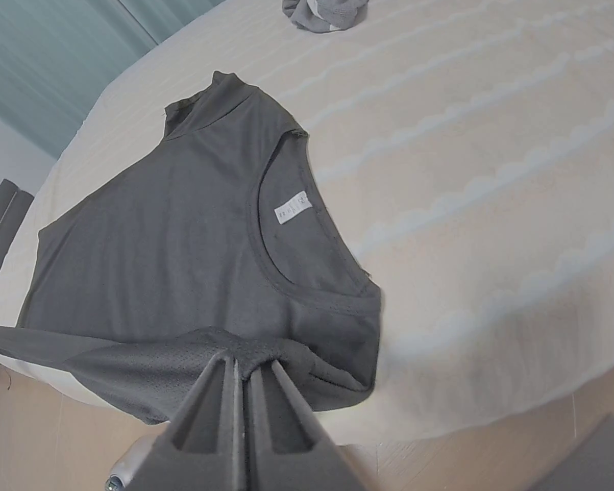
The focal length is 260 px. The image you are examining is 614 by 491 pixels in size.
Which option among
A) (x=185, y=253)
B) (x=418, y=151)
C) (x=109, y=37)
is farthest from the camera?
(x=109, y=37)

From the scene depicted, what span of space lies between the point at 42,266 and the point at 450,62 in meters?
0.74

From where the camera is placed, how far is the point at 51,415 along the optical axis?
27.92 inches

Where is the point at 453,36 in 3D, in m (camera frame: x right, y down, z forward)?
(0.193, -0.236, 0.250)

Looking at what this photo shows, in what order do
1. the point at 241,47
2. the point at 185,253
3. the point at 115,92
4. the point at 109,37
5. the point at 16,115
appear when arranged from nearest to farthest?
the point at 185,253
the point at 241,47
the point at 115,92
the point at 109,37
the point at 16,115

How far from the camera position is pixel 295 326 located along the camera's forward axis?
0.607 ft

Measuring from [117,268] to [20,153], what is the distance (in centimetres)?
259.9

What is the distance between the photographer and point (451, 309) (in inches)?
6.36

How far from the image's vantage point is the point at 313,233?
8.36 inches

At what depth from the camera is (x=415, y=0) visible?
309mm

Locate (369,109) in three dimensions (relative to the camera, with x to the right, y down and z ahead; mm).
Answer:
(69, -134, 251)

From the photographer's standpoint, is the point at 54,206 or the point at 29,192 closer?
the point at 54,206

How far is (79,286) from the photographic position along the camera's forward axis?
293 millimetres

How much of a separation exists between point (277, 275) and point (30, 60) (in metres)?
2.36

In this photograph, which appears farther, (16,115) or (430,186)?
(16,115)

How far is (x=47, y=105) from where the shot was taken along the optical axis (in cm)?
122.8

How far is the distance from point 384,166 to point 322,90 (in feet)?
0.47

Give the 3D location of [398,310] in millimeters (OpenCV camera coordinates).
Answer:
(60, 42, 172)

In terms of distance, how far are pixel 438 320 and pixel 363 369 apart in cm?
5.4

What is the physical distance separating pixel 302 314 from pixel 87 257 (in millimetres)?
357

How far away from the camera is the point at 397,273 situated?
7.19 inches

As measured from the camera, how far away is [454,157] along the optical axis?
0.655 feet

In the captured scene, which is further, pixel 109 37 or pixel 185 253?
pixel 109 37
